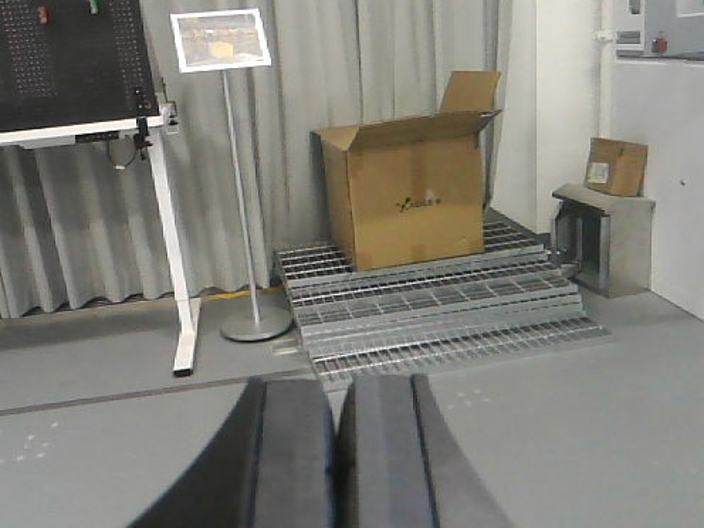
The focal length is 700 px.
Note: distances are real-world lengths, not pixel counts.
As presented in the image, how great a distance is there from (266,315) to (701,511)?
160.4cm

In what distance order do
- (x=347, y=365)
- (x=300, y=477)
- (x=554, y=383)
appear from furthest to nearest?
(x=347, y=365), (x=554, y=383), (x=300, y=477)

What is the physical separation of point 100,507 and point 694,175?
2042 mm

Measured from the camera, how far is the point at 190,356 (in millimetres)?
2341

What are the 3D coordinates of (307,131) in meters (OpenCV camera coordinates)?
(-0.188, -0.561, 2.933)

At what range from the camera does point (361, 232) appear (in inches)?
95.96

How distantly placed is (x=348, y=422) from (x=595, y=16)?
121.39 inches

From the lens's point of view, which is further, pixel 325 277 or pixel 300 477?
pixel 325 277

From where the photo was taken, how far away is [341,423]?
10.8cm

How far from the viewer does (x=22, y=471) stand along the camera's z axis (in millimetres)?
1838

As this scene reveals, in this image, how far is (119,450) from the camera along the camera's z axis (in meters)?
1.903

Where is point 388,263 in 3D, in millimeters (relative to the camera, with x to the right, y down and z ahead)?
(129, -3, 2495)

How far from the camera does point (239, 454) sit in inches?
3.73

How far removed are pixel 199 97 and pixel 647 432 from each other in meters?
1.956

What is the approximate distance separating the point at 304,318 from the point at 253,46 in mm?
908

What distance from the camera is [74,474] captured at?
5.928 ft

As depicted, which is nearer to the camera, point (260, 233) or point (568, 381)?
point (568, 381)

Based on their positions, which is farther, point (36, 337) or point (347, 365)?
point (36, 337)

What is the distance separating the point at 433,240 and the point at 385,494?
2442mm

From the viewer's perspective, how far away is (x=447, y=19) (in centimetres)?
282.6

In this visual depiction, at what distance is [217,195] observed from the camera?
285.1cm

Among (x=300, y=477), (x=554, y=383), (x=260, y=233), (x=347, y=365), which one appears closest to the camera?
(x=300, y=477)

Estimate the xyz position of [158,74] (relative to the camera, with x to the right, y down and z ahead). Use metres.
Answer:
(-0.696, -0.682, 2.494)
